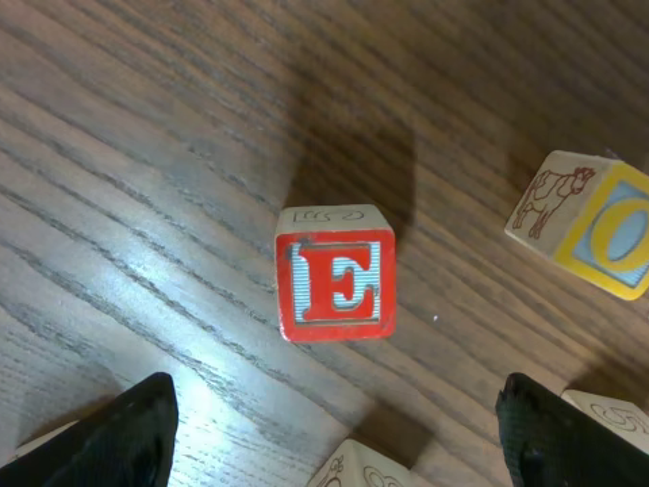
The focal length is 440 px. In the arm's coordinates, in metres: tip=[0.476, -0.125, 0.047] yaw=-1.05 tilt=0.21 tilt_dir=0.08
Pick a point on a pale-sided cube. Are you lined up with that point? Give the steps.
Pale-sided cube: at (599, 217)
Spot straight below the gripper: (323, 348)
Offset right in the image ≈ 0.070 m
Offset up in the image ≈ 0.036 m
Image right, in the arm's axes = (cos(yaw), sin(yaw)) = (cos(-1.05), sin(-1.05)) = (0.498, -0.867)
Image up, in the arm's axes = (-sin(yaw), cos(yaw)) = (0.867, 0.498)
Move = offset right · image right + offset up · image up = 0.070 · (0.498, -0.867) + 0.036 · (0.867, 0.498) = (0.066, -0.043) m
Target = tip + move = (0.476, -0.125) + (0.066, -0.043) = (0.542, -0.168) m
Length of the move = √(0.066² + (-0.043)²) = 0.079 m
Lined up (within 0.02 m)? 0.079 ≥ 0.02, so no
